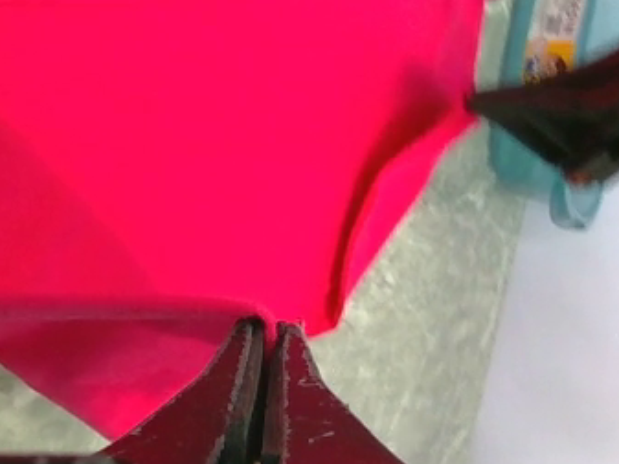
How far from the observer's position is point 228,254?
38.4 centimetres

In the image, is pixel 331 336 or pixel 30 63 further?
pixel 331 336

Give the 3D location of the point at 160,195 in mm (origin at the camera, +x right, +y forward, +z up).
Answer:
(-69, 332, 17)

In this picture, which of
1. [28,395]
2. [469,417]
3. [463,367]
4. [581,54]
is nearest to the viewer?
[28,395]

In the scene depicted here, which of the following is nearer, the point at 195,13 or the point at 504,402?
the point at 195,13

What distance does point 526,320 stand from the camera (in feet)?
2.92

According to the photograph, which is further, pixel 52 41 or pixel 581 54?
pixel 581 54

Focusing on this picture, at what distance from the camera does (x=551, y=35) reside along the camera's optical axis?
697 millimetres

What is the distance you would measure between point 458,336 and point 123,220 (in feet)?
1.68

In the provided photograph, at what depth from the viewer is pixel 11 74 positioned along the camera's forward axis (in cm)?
25.7

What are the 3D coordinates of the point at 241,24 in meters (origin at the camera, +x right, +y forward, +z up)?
(-0.034, 0.362, 0.104)

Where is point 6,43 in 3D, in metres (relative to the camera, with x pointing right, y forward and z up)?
(-0.107, 0.253, 0.067)

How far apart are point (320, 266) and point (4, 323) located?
25.4 cm

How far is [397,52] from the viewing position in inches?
20.28

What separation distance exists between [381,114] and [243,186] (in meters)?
0.16

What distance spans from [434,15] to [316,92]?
0.596ft

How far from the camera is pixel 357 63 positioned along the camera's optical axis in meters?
0.47

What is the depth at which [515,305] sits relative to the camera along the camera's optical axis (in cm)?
90.1

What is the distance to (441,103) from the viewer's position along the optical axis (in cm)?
59.5

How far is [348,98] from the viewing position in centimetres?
46.5

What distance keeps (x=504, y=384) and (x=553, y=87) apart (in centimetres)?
52.8

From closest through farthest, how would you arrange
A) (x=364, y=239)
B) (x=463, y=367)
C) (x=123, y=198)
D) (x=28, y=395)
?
(x=28, y=395) < (x=123, y=198) < (x=364, y=239) < (x=463, y=367)

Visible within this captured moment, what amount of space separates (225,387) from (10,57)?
0.647 feet
